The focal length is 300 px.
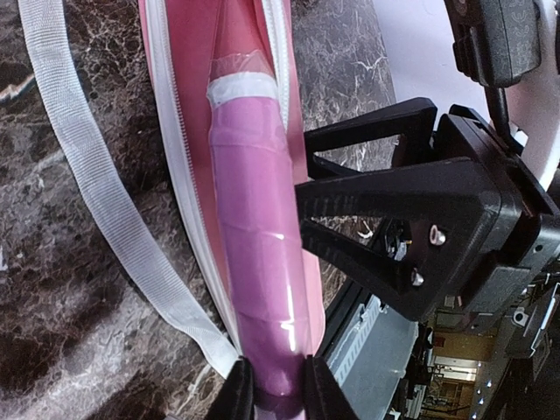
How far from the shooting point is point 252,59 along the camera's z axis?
3.34 inches

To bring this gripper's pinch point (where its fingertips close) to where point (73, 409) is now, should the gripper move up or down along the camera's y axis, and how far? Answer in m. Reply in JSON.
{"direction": "down", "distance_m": 0.033}

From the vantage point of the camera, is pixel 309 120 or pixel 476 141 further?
pixel 309 120

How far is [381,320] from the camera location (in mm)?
439

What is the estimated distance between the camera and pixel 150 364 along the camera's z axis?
0.127m

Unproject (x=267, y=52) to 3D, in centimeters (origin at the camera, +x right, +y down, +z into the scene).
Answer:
(-0.2, -5.1, 8.8)

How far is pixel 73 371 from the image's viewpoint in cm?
9.5

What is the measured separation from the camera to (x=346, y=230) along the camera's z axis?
31.4 centimetres

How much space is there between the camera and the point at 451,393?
138.02 inches

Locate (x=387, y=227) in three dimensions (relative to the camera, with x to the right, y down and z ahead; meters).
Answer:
(0.167, 0.025, 0.418)

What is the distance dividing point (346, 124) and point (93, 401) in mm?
174

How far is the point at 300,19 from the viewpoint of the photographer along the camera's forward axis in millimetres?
238

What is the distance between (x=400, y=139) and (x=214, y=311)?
0.137m

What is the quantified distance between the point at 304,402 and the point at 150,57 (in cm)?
15.3

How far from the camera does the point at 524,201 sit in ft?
0.256

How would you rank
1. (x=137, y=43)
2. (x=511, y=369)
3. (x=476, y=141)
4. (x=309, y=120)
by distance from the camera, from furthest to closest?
(x=511, y=369) → (x=309, y=120) → (x=137, y=43) → (x=476, y=141)

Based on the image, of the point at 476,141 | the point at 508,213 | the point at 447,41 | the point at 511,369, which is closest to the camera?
the point at 508,213

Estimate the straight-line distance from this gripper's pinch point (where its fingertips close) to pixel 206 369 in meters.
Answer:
0.086

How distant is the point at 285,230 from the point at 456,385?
517.6 centimetres

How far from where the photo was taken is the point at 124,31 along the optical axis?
0.368 ft

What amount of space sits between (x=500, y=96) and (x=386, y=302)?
10.0cm

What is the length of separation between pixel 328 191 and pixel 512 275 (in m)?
0.071

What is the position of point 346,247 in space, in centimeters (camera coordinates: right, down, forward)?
(2.9, 1.4, 11.5)

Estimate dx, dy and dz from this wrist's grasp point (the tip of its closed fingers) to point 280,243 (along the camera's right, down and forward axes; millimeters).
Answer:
(0, -45, -8)

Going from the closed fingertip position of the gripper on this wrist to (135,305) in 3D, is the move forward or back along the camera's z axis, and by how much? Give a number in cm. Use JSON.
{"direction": "forward", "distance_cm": 3.1}

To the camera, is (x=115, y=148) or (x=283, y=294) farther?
(x=115, y=148)

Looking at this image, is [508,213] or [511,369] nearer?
[508,213]
